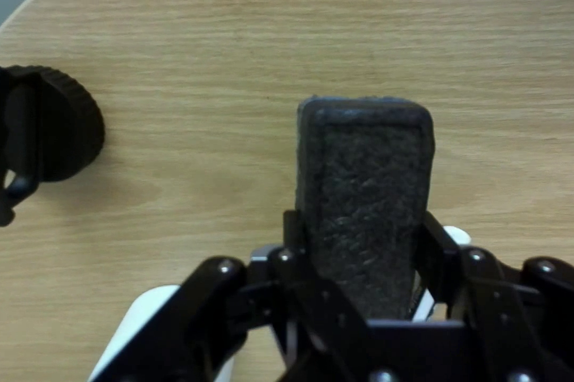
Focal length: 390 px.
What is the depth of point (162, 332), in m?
0.09
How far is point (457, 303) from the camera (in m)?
0.12
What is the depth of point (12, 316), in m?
0.32
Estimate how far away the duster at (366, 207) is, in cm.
15.2
